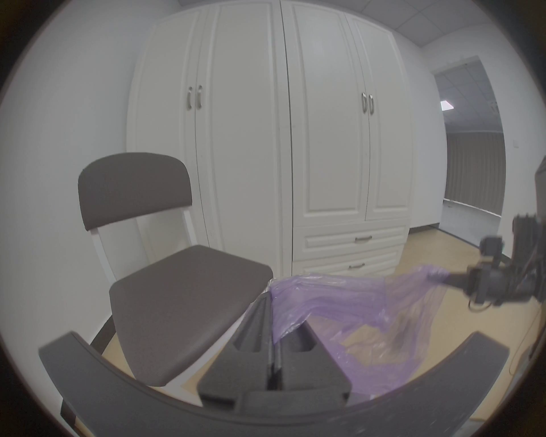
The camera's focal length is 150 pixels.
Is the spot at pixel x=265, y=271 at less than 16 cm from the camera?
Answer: nope
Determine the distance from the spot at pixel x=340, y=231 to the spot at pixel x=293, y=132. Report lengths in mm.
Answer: The straight-line distance between the spot at pixel x=340, y=231 and the spot at pixel x=293, y=132 is 513 mm.
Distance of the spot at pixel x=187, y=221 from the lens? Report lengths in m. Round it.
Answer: The spot at pixel x=187, y=221 has a depth from the camera of 0.54 m.
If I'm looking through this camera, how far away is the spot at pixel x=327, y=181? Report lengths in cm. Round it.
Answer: From the viewpoint of this photo, the spot at pixel x=327, y=181 is 63 cm away.
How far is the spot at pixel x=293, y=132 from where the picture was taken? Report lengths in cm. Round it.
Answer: In camera coordinates, the spot at pixel x=293, y=132 has a depth of 55 cm.
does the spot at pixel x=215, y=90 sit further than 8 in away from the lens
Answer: yep
